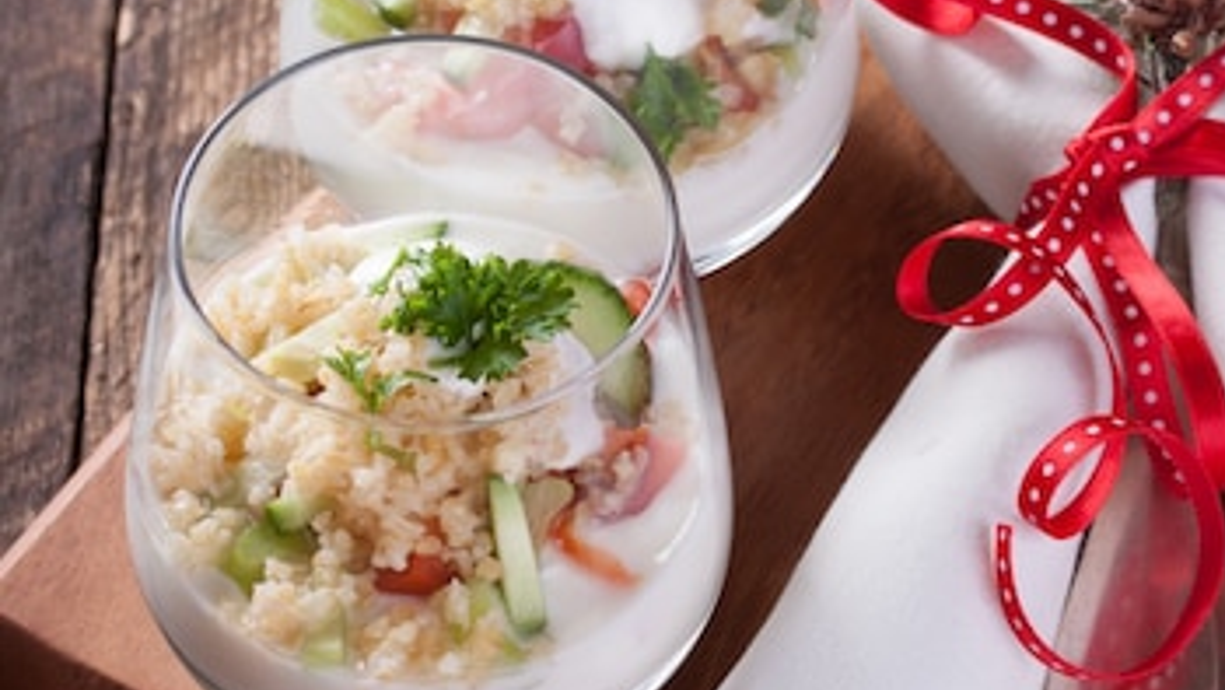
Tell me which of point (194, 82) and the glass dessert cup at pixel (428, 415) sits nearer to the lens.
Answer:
The glass dessert cup at pixel (428, 415) is closest.
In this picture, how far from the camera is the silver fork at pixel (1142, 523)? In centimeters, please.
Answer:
About 69.7 cm.
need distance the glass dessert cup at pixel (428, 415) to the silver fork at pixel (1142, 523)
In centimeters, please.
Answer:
They're about 11.5 cm apart.
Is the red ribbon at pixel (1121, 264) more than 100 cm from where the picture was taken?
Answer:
No.
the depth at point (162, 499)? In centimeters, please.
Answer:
65.1 cm or so.
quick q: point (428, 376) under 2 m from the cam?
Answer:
Yes.
